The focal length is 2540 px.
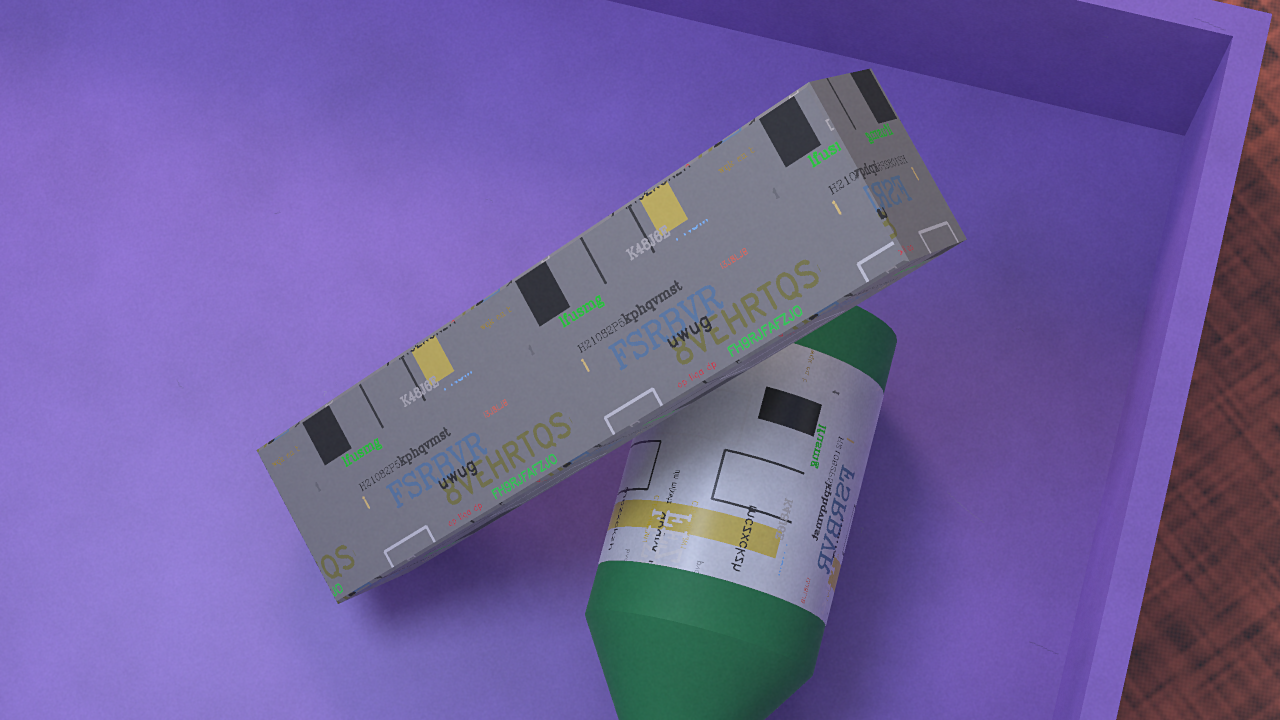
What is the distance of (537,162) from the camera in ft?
2.319

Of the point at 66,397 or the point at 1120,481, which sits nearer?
the point at 1120,481

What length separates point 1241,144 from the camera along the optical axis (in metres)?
0.624

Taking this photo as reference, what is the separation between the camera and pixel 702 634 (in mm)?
612

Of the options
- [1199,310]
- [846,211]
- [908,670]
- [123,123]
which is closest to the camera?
[846,211]

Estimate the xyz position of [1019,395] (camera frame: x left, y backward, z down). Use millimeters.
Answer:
(-102, -684, 10)

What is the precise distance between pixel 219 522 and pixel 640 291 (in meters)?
0.161

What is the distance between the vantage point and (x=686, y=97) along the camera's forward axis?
2.329ft

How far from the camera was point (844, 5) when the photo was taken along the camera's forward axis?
2.223ft

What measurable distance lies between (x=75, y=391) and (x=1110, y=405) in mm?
281

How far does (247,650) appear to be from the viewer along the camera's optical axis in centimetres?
67.4

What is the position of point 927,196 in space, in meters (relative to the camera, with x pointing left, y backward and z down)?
(-0.065, -0.573, -0.037)

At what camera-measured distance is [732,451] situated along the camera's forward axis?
0.622 m

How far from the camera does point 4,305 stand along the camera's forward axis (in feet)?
2.304

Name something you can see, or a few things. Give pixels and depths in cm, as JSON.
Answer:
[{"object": "box", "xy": [615, 332], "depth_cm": 59.2}]

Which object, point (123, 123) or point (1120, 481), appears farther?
point (123, 123)

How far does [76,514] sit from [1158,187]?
0.308m

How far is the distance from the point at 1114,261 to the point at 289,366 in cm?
22.7
